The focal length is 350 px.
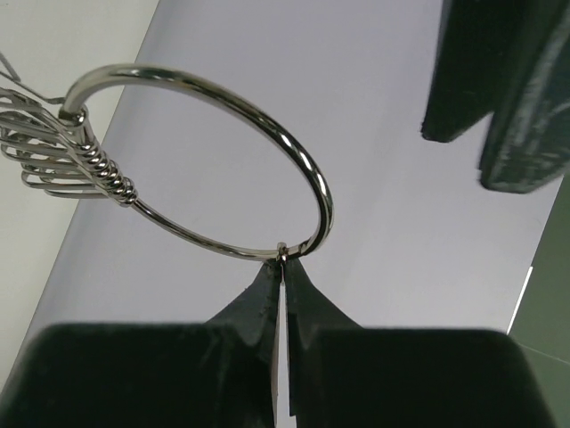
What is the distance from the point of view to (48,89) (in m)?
0.50

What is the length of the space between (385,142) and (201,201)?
1.312 feet

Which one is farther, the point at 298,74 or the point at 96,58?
the point at 298,74

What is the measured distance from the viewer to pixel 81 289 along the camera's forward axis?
702 millimetres

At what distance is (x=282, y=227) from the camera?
0.72m

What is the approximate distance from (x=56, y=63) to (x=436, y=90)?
558 mm

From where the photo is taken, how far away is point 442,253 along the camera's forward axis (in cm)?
72.5

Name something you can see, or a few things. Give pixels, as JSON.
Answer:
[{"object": "keyring", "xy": [268, 121]}]

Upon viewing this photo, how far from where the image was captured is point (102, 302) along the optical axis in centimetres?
70.5

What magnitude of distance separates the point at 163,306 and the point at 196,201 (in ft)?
0.74

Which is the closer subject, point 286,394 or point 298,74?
point 286,394

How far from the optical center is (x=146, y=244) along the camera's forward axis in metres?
0.71

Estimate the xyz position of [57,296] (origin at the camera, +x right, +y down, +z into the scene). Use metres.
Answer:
(-0.467, 0.163, 0.699)

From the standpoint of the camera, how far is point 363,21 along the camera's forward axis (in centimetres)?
72.3

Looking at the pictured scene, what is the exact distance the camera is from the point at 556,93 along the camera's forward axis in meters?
0.07

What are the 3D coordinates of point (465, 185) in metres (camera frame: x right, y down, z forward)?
(0.378, -0.065, 0.728)

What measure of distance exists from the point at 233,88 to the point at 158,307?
47.6cm

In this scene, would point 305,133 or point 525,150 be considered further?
point 305,133
